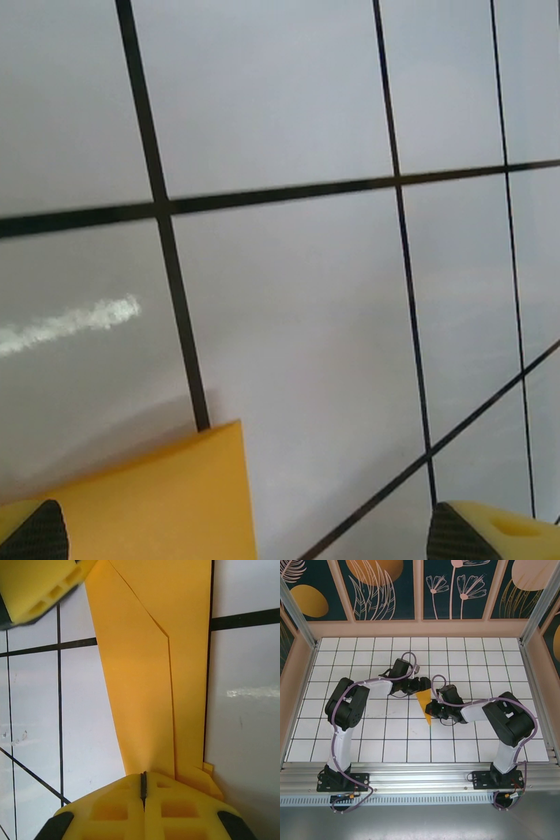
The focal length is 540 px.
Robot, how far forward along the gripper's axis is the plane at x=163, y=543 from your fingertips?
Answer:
around 1.4 cm
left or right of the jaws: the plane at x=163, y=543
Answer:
left
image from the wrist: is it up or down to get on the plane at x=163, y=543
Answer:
down
